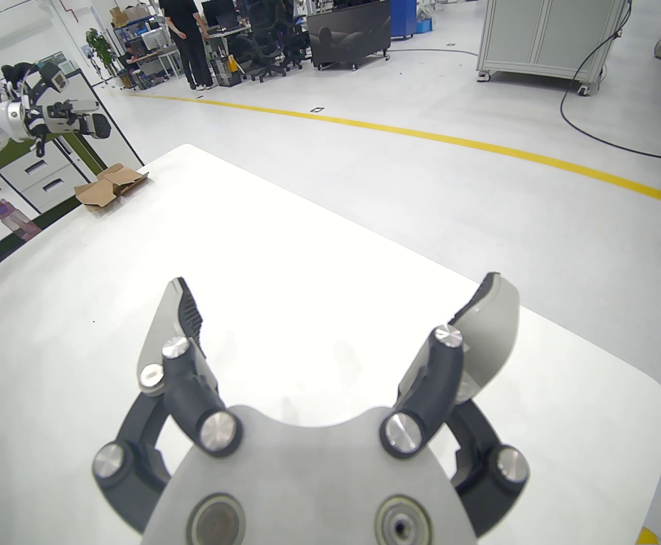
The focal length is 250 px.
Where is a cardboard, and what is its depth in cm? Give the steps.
Position in the image: (117, 178)
Edges: (80, 202), (134, 171)
Apparent size = √((134 − 80)² + (202 − 171)²) = 62 px
True size ≈ 14.0 cm
Distance from the camera = focal length × true size ÷ apparent size = 250 × 14.0 ÷ 62 = 56.5 cm
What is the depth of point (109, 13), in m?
3.83
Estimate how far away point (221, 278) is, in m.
0.35
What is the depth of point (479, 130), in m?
1.70
